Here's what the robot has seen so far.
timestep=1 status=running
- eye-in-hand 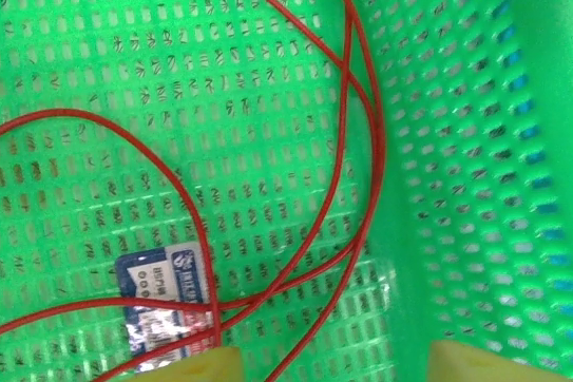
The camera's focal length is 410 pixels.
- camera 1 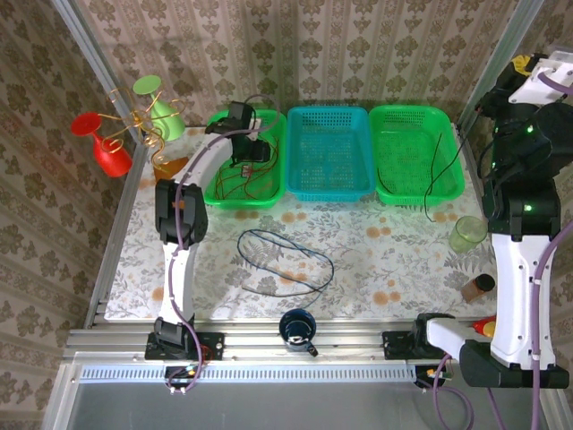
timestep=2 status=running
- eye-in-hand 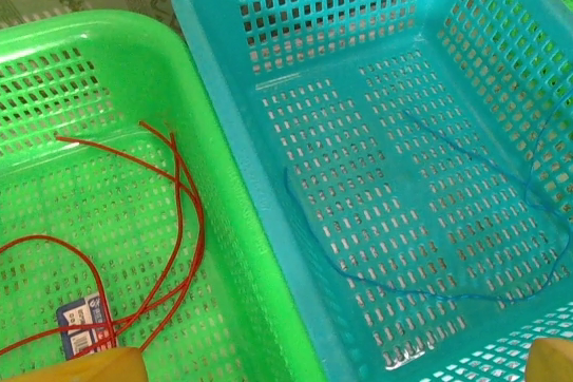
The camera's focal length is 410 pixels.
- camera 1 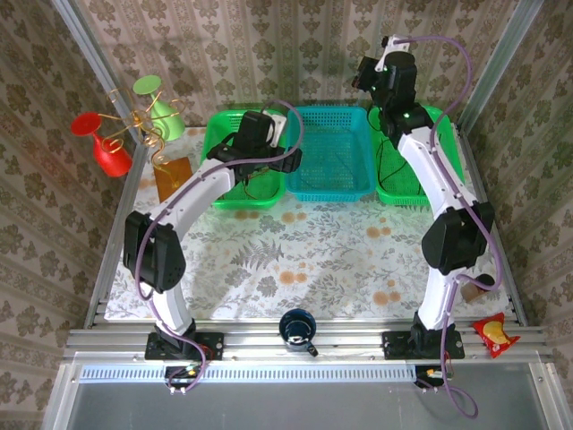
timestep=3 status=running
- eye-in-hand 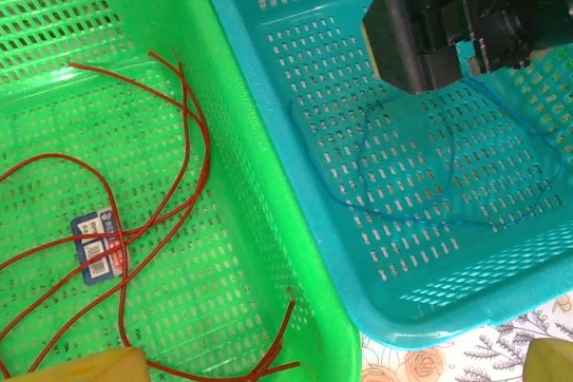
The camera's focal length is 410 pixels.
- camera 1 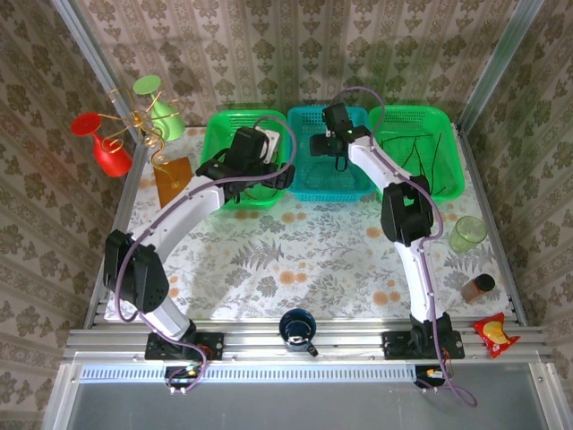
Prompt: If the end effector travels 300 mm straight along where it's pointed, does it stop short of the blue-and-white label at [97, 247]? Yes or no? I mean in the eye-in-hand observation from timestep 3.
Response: no

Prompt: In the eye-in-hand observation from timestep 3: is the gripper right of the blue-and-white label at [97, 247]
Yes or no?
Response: yes

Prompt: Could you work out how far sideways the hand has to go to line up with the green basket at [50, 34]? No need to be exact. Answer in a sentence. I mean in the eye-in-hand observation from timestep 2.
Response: Lining my fingers up with the green basket at [50, 34] takes a sideways move of 190 mm to the left.

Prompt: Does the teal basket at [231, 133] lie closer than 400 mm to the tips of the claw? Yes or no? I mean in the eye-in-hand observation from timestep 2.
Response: yes

